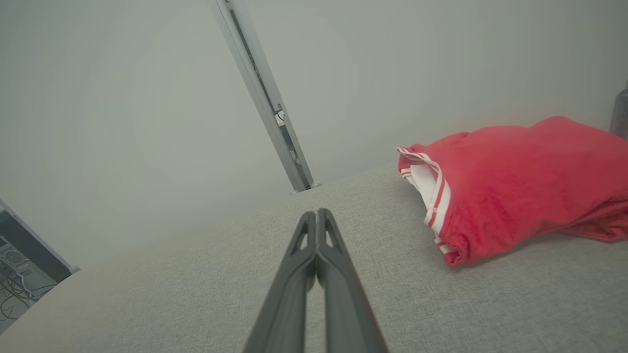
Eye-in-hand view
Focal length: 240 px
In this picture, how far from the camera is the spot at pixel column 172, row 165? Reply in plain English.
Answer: Maybe 0.721 m.
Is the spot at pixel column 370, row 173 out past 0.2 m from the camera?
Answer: yes
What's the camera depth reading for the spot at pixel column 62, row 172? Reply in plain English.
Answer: Around 0.722 m.
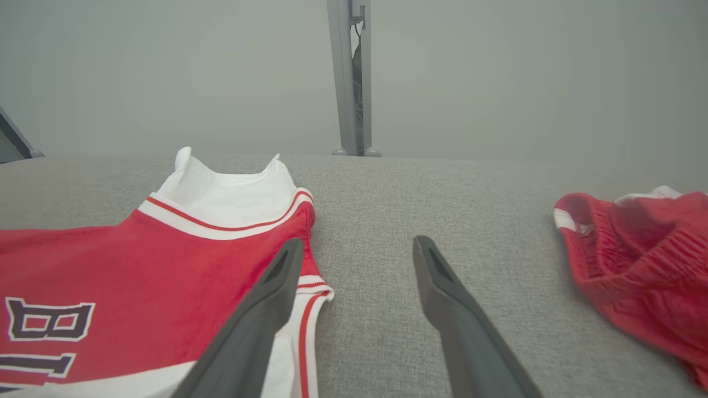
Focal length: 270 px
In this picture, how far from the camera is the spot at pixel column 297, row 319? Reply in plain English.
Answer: Maybe 0.132 m.
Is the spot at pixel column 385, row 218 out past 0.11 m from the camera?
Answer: yes
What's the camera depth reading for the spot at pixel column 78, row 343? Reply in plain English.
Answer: Around 0.142 m.
